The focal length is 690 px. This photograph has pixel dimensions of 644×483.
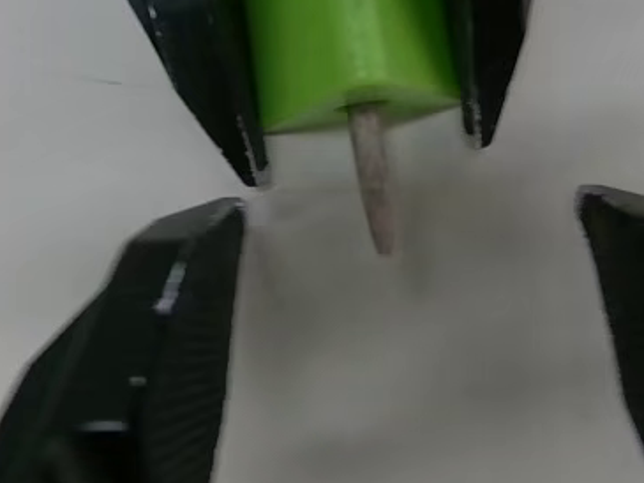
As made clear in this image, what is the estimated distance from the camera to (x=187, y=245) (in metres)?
0.081

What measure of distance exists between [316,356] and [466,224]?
3.0cm

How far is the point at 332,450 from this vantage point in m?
0.105

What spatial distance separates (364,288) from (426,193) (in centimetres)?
1.7

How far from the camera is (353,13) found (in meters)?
0.082

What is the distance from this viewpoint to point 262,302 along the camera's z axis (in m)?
0.107

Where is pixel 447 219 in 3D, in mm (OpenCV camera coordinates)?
(19, -3, 104)

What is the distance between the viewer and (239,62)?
93 mm

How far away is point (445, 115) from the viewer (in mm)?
103

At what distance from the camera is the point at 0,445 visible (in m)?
0.067

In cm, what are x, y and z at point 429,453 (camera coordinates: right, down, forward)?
(1.6, 3.1, 10.4)

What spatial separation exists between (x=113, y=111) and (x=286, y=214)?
3.0 cm

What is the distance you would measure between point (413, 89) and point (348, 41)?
0.012 m

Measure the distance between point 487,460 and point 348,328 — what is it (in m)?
0.027

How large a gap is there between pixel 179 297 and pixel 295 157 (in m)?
0.039

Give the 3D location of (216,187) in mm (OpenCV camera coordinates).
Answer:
(-16, -8, 105)

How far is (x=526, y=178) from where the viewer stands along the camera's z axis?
4.04 inches

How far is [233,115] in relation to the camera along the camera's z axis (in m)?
0.094
